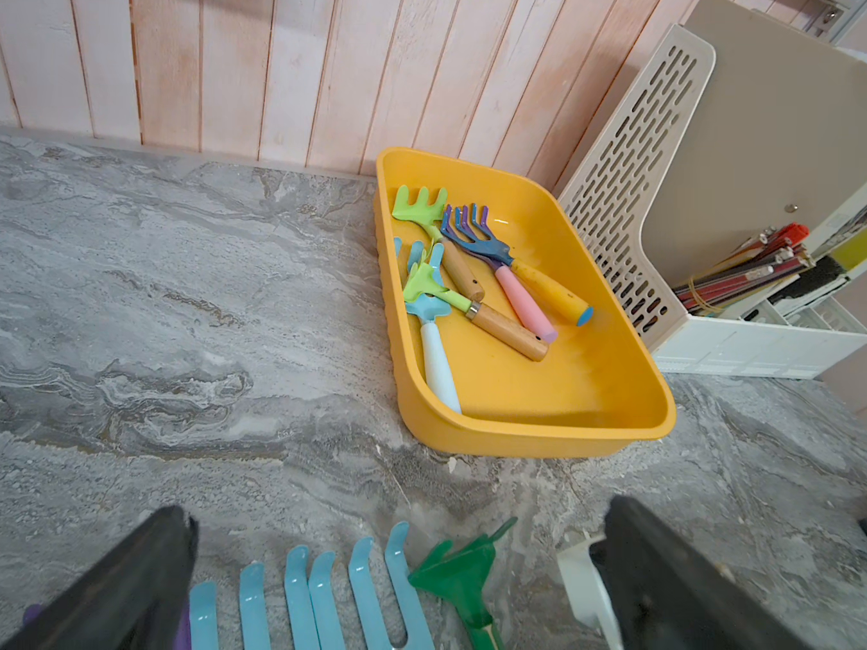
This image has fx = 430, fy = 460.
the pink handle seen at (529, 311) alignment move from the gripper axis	Right by 14 cm, down by 15 cm.
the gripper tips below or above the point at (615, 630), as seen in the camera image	Above.
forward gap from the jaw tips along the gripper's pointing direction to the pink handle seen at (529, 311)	33 cm.
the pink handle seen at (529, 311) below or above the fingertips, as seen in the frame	Above.
